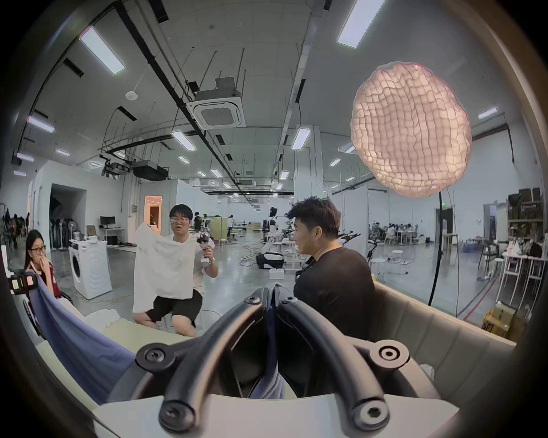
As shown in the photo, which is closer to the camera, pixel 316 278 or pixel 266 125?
pixel 316 278

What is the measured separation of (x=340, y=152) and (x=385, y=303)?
7447 mm

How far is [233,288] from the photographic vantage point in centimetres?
282.2

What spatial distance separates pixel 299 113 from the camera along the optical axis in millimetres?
5001

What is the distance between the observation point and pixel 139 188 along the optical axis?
5.906 m

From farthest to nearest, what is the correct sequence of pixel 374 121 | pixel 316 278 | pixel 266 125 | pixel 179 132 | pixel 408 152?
pixel 266 125 → pixel 179 132 → pixel 374 121 → pixel 408 152 → pixel 316 278

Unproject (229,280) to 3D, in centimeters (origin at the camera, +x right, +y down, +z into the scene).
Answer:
(-96.2, 130.5, 321.2)

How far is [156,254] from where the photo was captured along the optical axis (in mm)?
1025

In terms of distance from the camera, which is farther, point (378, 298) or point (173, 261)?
point (173, 261)

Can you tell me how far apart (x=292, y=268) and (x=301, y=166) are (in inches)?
159.92

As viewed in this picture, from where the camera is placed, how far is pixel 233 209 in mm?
7286

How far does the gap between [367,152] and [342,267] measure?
0.848 m

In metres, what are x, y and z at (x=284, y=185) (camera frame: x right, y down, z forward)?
(0.486, -1.570, 7.447)

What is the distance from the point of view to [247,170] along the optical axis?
26.047 ft

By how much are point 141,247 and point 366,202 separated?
2.894m

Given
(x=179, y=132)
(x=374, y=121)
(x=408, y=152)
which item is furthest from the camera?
(x=179, y=132)

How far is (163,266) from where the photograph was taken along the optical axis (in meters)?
1.015

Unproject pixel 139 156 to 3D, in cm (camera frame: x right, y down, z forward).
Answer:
(-599.4, -282.8, 524.4)

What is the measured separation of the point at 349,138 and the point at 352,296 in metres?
7.933

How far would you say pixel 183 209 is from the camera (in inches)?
49.41

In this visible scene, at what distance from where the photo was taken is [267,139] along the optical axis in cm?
670.0

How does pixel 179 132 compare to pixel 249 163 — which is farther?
pixel 249 163

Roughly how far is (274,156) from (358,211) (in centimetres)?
588.5
